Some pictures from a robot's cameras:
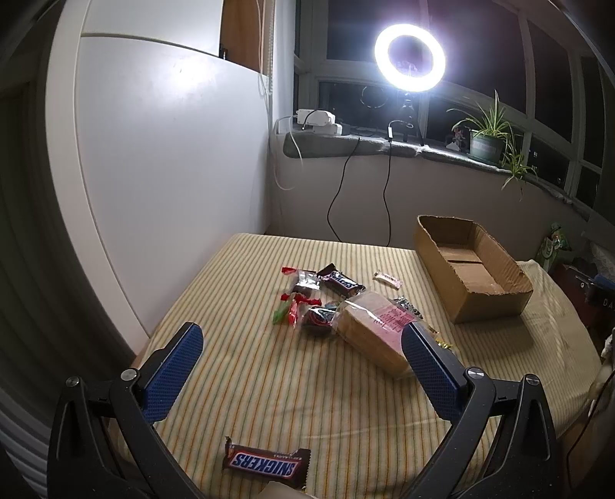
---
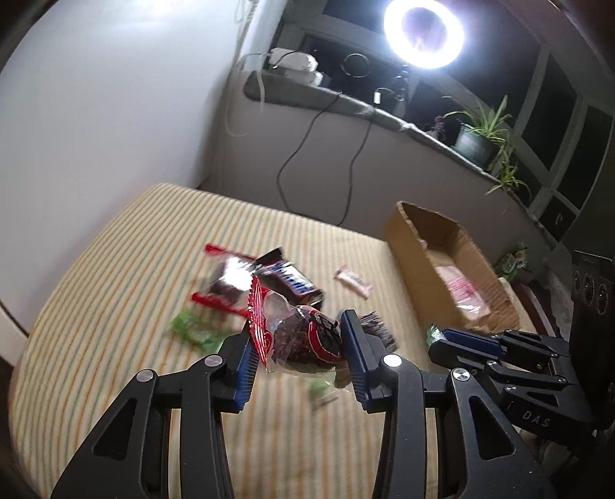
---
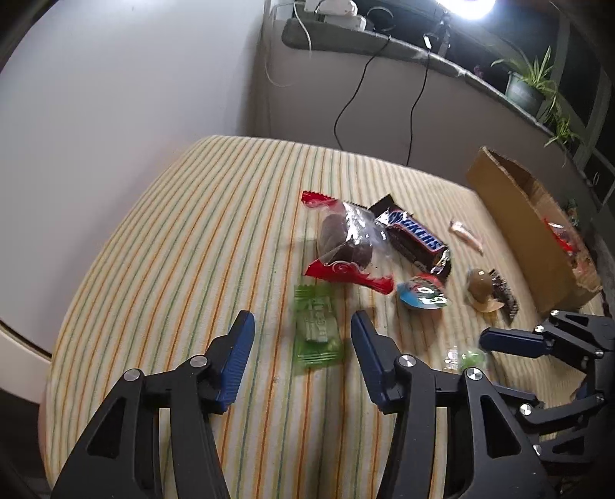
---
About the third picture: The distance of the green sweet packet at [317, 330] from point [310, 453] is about seven centimetres.
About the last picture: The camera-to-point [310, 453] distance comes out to eight centimetres.
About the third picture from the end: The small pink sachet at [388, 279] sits thirty-eight centimetres from the camera.
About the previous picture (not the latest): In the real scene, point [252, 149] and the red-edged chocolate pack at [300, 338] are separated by fifty-nine centimetres, point to point.
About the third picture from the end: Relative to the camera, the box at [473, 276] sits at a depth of thirty-eight centimetres.
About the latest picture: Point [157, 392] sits six centimetres from the camera.
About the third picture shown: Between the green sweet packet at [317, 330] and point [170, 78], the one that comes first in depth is the green sweet packet at [317, 330].
